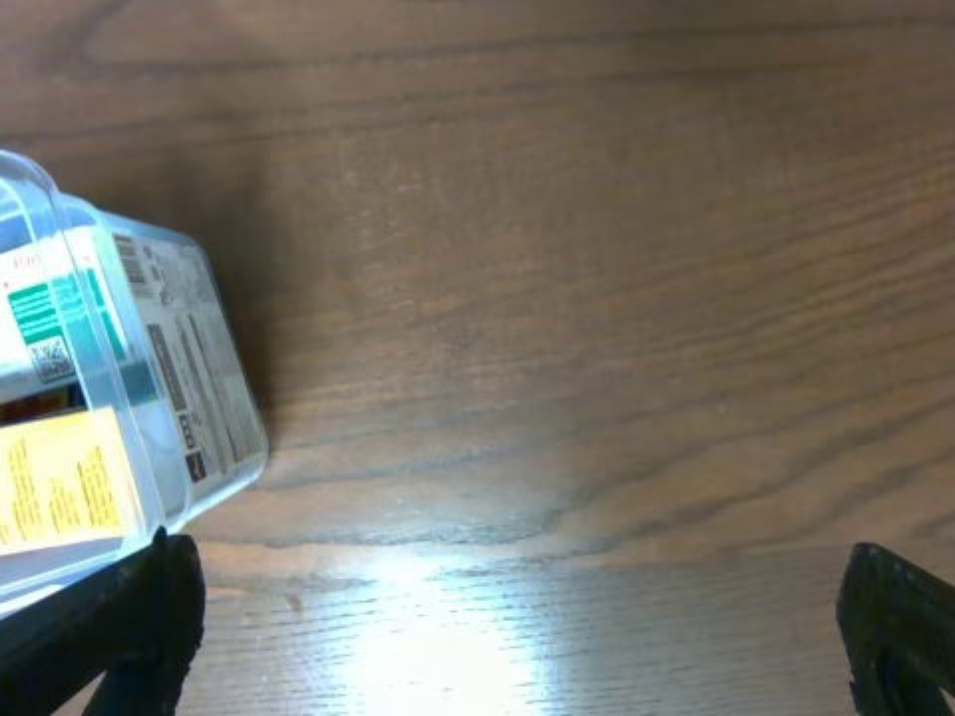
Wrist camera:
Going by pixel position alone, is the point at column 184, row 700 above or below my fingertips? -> below
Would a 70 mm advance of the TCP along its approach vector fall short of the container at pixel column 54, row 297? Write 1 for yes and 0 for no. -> 1
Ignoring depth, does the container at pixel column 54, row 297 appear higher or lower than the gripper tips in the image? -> higher
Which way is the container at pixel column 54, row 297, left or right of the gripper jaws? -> left
